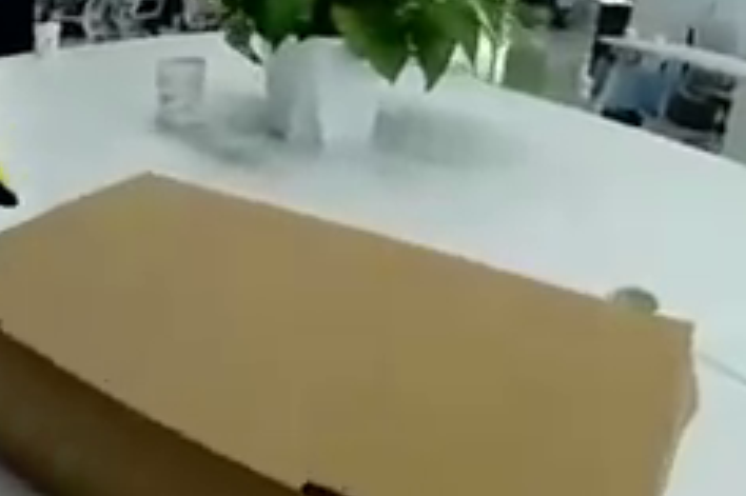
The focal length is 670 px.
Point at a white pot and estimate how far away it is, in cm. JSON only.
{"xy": [320, 86], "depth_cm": 72.2}
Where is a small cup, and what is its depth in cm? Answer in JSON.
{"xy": [178, 74], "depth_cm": 77.3}
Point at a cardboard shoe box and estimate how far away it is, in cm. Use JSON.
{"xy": [390, 450], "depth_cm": 17.5}
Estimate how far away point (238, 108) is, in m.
0.896
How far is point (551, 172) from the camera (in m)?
0.761
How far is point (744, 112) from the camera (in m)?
2.852
